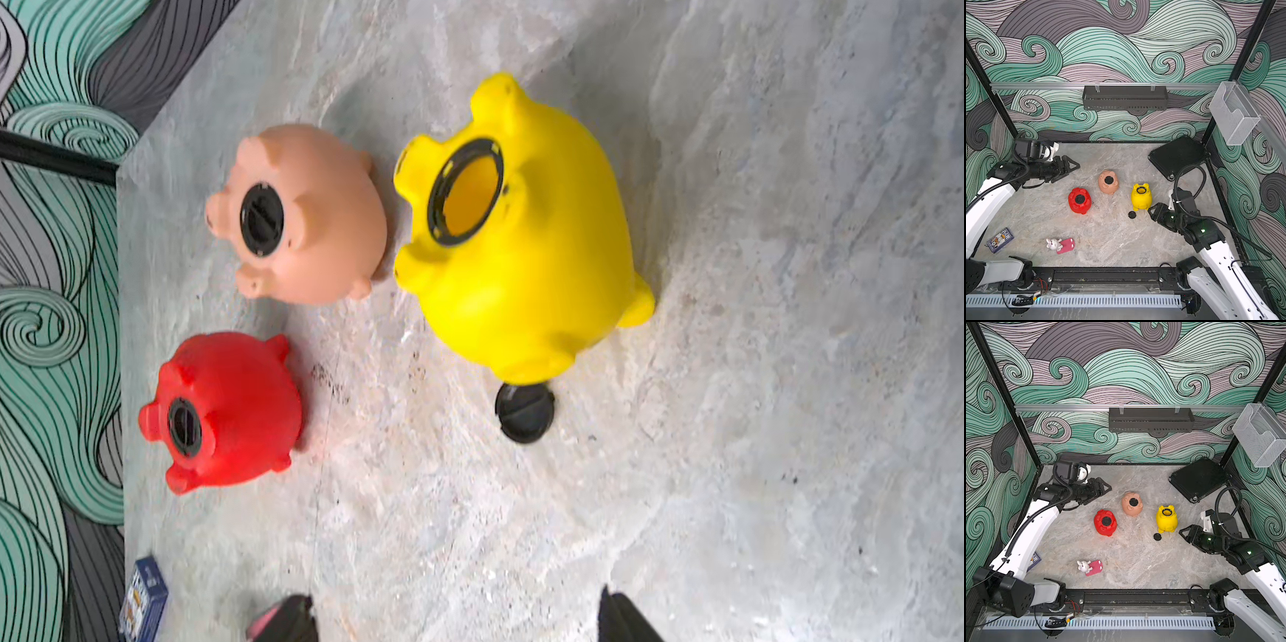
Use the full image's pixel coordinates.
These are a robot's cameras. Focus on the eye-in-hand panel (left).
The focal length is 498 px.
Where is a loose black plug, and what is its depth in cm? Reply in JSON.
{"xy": [522, 412], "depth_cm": 28.9}
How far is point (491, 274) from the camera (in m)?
0.20
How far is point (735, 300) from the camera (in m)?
0.23
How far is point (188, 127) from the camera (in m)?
0.61
